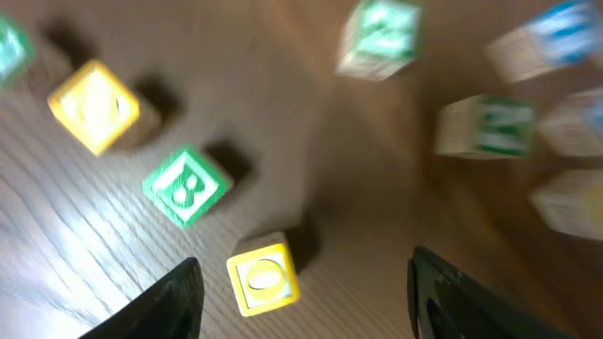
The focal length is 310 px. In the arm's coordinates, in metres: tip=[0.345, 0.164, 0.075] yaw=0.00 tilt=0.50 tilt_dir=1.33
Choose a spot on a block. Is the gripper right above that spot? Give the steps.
Block: at (260, 266)
Going straight down, the gripper lands at: (284, 246)
Offset right in the picture: about -0.011 m
Offset up in the picture: about -0.009 m
Picture right, in the arm's axes = (cos(yaw), sin(yaw)) = (cos(0.00), sin(0.00)) = (1.000, 0.000)
Picture up, in the arm's axes = (-sin(yaw), cos(yaw)) = (0.000, 1.000)
Move = offset right * picture right + offset up * picture up = -0.011 * (1.000, 0.000) + (-0.009) * (0.000, 1.000) = (-0.011, -0.009) m
Target = tip + move = (0.345, 0.164) + (-0.011, -0.009) = (0.334, 0.155) m
Length of the move = sqrt((-0.011)^2 + (-0.009)^2) = 0.014 m
Lined up (within 0.02 m)? 0.014 < 0.02, so yes
